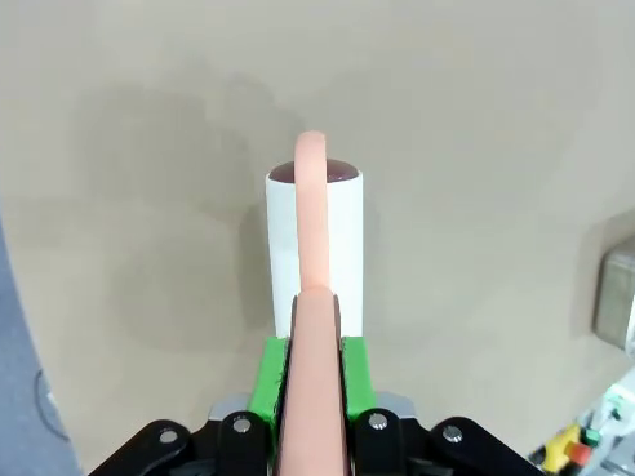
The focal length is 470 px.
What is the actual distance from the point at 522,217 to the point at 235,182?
0.247m

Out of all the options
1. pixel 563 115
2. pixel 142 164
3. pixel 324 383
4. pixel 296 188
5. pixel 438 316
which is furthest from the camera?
pixel 563 115

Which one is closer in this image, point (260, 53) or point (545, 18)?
point (260, 53)

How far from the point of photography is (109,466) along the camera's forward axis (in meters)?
0.088

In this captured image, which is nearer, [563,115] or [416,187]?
[416,187]

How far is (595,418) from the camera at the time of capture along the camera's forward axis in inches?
34.18

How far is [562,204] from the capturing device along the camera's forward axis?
1.299 feet

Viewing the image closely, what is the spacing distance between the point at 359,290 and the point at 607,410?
97.0 centimetres

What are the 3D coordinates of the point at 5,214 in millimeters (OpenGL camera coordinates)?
(-150, 11, -192)

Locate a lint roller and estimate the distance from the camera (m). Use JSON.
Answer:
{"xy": [315, 247], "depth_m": 0.168}

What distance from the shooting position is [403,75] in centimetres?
28.3

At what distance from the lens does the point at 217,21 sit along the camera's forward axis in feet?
0.728

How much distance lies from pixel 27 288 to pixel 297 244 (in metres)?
0.143

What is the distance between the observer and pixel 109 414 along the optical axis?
0.775 ft

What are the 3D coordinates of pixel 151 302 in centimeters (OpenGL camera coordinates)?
(-8.8, -3.4, -23.7)

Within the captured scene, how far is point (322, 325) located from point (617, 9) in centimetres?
50.8

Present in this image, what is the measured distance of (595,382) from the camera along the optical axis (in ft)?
1.726

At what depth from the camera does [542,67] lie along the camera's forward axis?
1.147 feet
